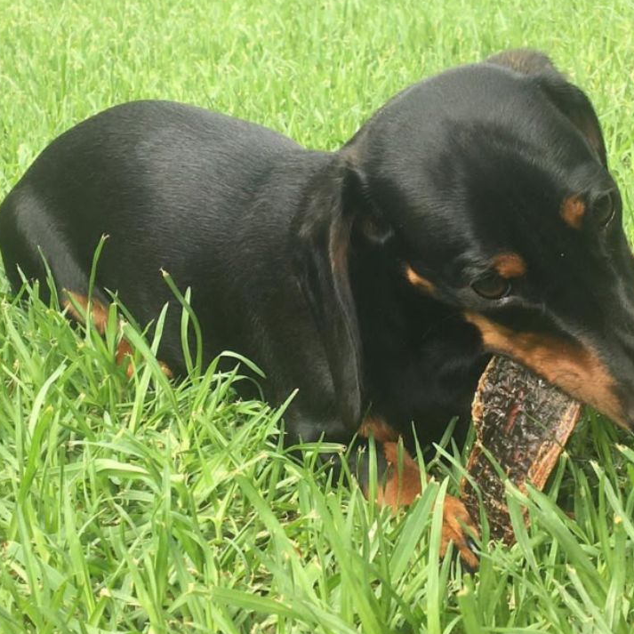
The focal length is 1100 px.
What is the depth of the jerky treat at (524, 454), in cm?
42.1
